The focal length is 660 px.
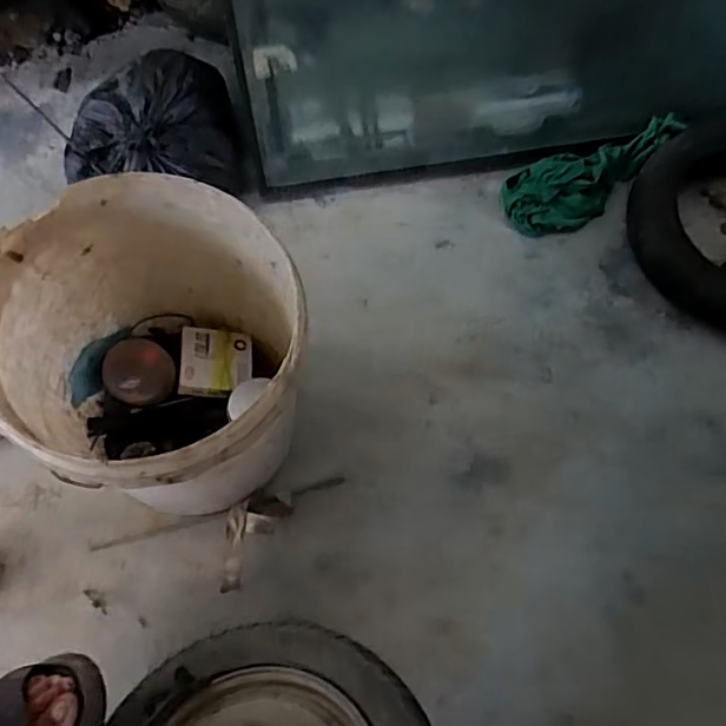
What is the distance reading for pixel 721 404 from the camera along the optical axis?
0.981 metres

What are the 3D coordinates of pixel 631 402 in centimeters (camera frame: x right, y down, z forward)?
(38.9, 5.7, 96.6)

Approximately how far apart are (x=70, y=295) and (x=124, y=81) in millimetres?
436

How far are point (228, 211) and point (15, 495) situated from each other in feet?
1.654

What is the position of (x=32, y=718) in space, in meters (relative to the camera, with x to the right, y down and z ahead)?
(-0.312, 0.335, 0.626)

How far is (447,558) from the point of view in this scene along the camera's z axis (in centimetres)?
89.0

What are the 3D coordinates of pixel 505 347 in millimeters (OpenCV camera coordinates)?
(216, -24, 1013)

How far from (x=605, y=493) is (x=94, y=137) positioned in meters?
0.916

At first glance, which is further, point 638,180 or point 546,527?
point 638,180

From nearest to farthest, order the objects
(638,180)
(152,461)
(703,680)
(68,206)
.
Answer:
(152,461) → (68,206) → (703,680) → (638,180)

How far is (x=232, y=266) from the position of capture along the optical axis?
79.9cm

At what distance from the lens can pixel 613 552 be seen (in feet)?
2.954

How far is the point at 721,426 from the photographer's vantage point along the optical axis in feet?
3.177

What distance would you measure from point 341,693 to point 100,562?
1.212ft

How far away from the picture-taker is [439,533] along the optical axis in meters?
0.903

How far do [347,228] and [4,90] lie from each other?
65.5 cm

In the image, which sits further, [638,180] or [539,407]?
[638,180]

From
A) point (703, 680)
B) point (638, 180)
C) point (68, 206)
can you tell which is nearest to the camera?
point (68, 206)

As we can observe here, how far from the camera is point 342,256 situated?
1065 millimetres

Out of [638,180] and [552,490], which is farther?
[638,180]

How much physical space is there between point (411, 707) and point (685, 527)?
0.470 meters

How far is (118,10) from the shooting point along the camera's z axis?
1222mm

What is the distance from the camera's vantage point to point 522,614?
0.866 metres
